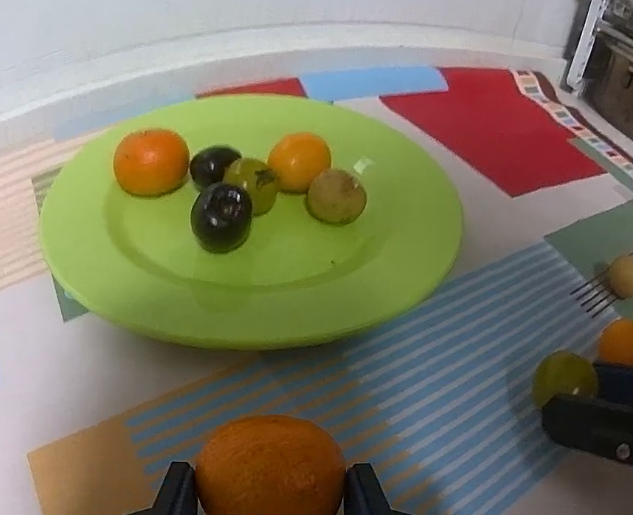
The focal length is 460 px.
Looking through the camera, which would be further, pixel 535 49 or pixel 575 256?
pixel 535 49

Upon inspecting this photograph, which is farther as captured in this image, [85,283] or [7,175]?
[7,175]

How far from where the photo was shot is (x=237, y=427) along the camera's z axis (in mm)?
106

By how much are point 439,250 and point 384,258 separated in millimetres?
27

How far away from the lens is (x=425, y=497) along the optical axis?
13.7 centimetres

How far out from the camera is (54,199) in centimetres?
21.0

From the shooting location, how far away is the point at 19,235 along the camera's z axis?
216mm

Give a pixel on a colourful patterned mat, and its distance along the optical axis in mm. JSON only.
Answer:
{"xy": [498, 130], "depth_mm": 372}

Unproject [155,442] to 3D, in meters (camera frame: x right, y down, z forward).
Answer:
(-0.056, 0.063, 0.141)

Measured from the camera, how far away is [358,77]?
37.8 centimetres

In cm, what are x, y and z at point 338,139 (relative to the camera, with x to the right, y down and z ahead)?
(1.5, -7.7, 28.7)

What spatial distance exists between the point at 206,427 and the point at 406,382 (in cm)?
7.9

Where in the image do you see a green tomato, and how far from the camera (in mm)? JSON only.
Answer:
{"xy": [564, 375], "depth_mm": 150}

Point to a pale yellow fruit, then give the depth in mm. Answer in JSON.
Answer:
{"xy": [628, 275], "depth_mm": 222}

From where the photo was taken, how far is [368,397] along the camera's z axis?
0.539ft

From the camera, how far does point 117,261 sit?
18.7cm

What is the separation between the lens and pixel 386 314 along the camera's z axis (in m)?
0.171

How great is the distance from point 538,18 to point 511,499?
565 millimetres

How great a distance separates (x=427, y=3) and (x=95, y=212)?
1.202ft

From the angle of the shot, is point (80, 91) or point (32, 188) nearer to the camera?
point (32, 188)

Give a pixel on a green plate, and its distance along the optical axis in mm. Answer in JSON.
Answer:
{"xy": [144, 272], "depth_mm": 185}
